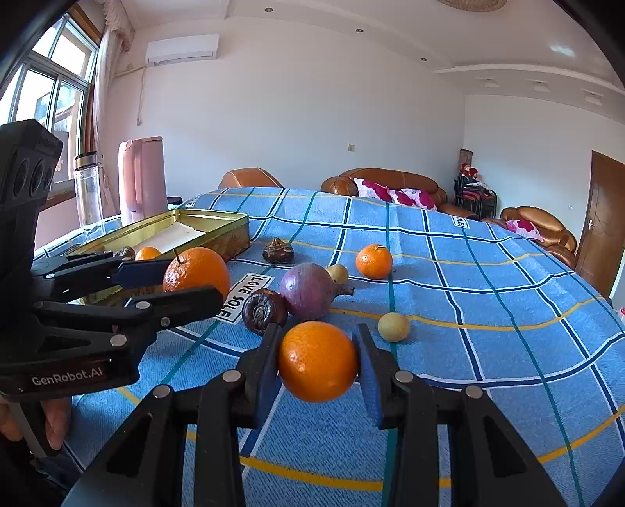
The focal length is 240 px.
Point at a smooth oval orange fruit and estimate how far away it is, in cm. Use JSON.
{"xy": [317, 360], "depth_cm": 9.1}
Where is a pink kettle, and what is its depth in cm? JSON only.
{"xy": [141, 168], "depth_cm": 40.9}
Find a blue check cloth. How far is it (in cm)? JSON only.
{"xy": [502, 317], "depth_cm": 21.3}
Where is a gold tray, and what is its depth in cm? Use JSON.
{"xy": [226, 231], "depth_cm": 31.6}
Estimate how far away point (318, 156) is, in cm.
266.6
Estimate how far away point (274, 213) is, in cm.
46.8
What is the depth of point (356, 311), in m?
0.232
